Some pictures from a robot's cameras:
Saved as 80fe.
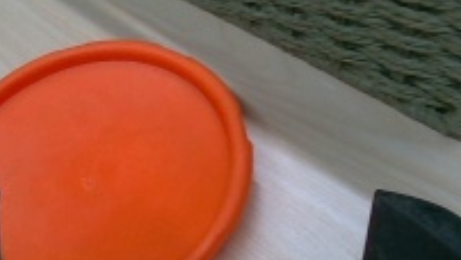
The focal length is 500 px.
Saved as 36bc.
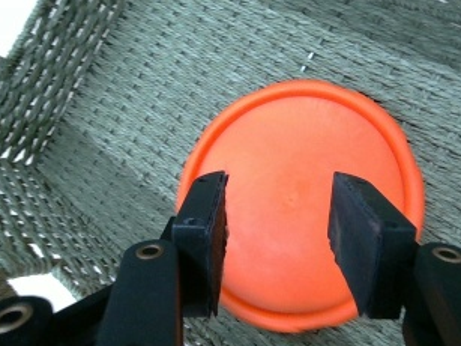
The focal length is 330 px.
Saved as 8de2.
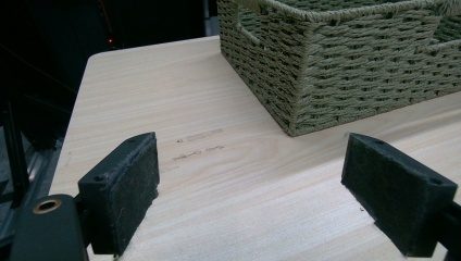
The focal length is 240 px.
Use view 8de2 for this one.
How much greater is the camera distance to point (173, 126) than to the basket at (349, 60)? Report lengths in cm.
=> 5.7 centimeters
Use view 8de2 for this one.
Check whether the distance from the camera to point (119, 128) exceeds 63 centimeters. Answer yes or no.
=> no
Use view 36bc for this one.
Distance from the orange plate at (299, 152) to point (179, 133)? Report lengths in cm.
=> 10.3 centimeters
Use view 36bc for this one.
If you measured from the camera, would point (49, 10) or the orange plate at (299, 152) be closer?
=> the orange plate at (299, 152)
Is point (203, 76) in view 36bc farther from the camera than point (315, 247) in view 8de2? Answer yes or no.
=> yes
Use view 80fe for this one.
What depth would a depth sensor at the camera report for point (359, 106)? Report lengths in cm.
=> 23.4 centimeters
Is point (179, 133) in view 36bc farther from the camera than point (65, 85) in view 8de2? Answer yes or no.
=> no
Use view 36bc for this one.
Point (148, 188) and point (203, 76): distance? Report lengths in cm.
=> 10.0 centimeters
